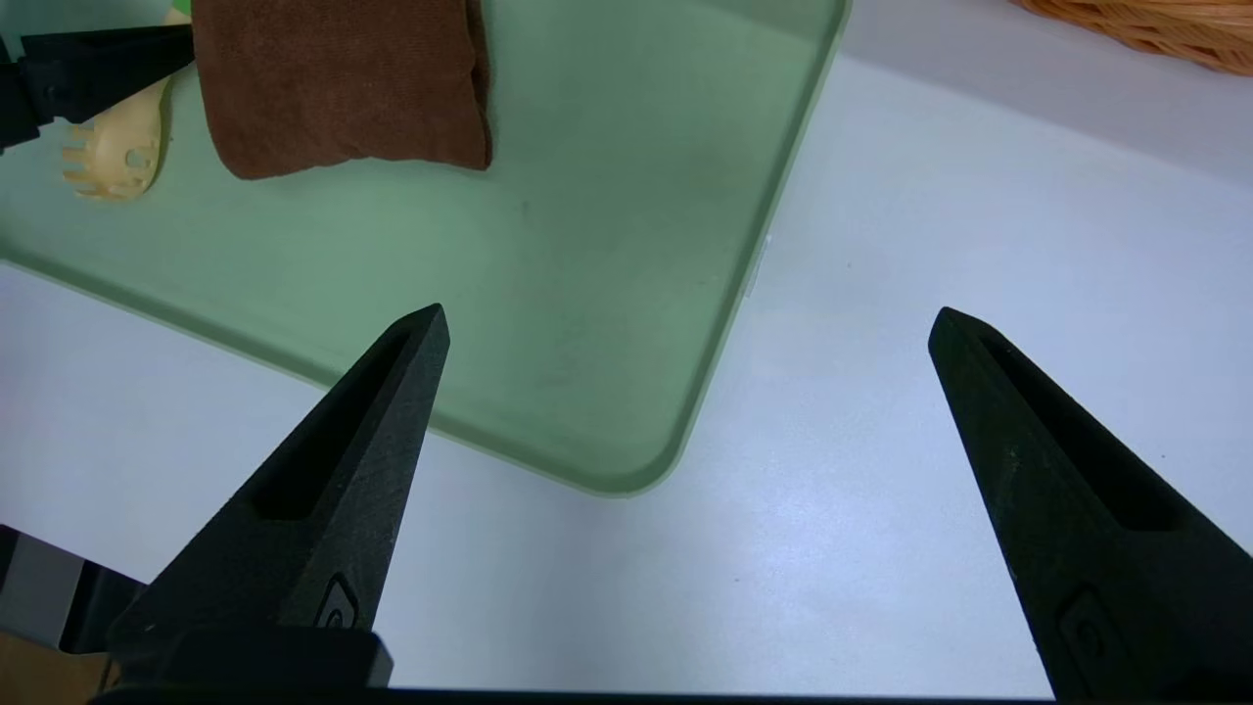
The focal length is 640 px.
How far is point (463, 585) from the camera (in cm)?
31.8
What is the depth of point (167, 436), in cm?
32.7
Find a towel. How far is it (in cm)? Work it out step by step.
Pixel: (341, 79)
Edges: (201, 90), (489, 79)
Apparent size = √((489 - 201)² + (90 - 79)²) = 288 px
Physical size ≈ 11.8 cm
Depth = focal length × physical size / apparent size = 640 × 11.8 / 288 = 26.2 cm
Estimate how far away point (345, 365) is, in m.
0.315
